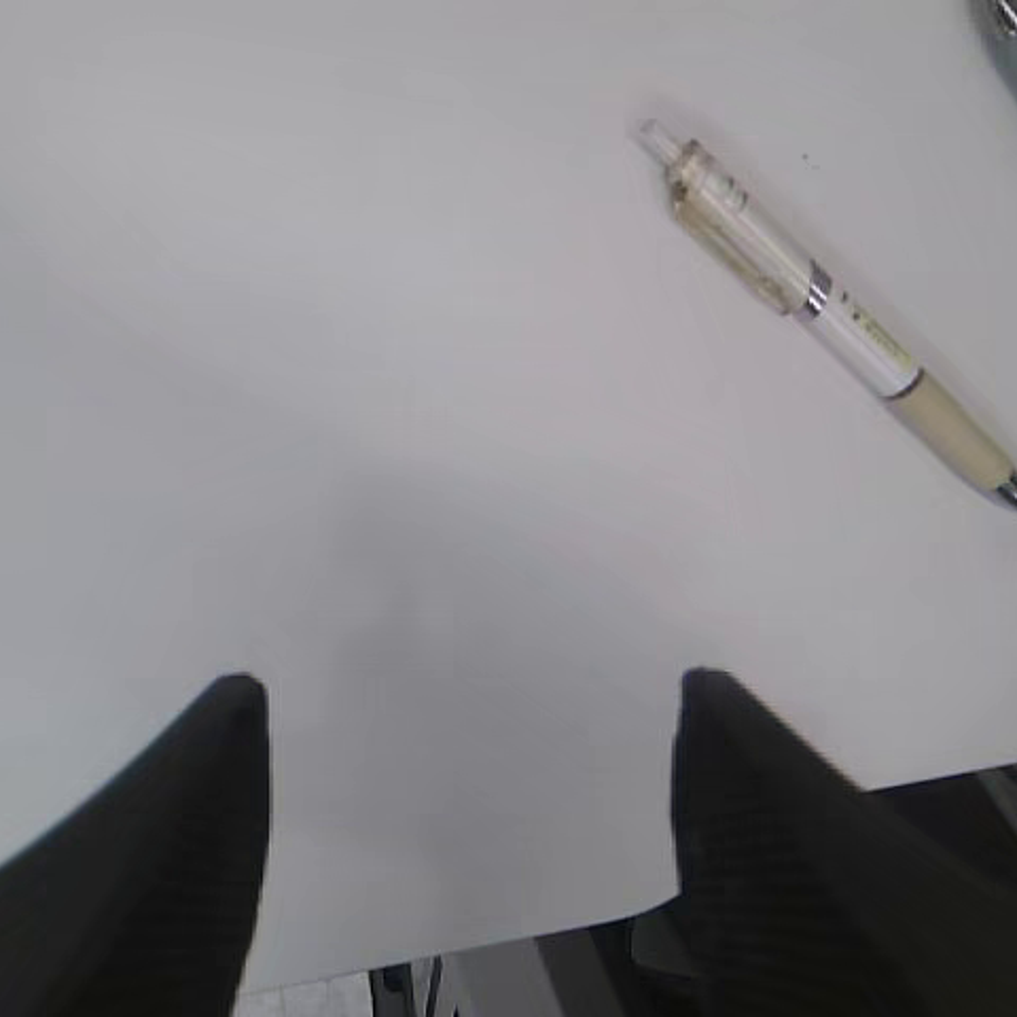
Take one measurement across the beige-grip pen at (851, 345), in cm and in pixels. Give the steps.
True span ≈ 15.0 cm
Edges: (640, 134), (1016, 510)
Span in pixels = √((1016 - 640)² + (510 - 134)²) = 532 px
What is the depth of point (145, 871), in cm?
7.9
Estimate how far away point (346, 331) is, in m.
0.26
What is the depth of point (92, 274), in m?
0.25
